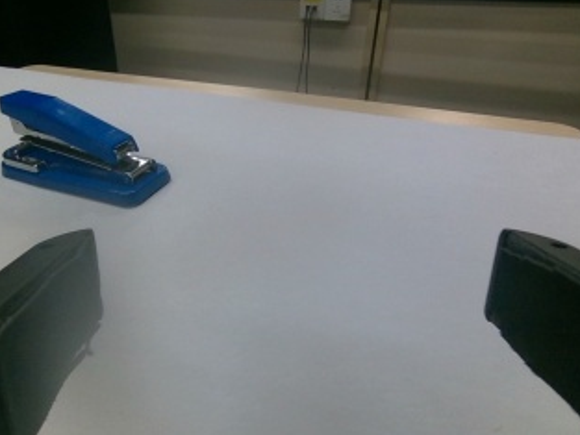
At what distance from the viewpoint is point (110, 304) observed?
0.195m

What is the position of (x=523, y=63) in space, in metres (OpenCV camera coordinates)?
(0.743, -0.493, 1.348)

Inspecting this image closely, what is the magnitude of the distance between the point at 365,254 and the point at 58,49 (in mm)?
1199

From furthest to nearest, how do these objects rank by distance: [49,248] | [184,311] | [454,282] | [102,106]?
1. [102,106]
2. [454,282]
3. [184,311]
4. [49,248]

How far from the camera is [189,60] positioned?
61.68 inches

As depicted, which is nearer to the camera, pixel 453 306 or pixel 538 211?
pixel 453 306

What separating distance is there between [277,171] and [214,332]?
15.8 centimetres

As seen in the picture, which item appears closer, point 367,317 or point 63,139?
point 367,317

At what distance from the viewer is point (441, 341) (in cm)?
18.7

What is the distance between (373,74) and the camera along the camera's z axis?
1472mm

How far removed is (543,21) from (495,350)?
1443mm

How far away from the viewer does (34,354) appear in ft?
0.201

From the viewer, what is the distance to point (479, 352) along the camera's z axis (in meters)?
0.183

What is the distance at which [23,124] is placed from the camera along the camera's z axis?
0.937ft

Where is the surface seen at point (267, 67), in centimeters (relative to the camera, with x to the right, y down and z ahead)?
(-8.7, -56.7, 151.5)

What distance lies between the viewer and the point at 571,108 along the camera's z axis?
137.4 centimetres

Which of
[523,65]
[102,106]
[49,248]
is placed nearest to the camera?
[49,248]

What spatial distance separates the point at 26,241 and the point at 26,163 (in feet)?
0.267

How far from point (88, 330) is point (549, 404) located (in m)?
0.172

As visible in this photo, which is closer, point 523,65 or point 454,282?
point 454,282

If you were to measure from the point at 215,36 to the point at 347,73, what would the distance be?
0.511 meters

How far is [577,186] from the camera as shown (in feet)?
1.000

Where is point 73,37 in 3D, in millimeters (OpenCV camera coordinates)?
(-634, -527, 1118)
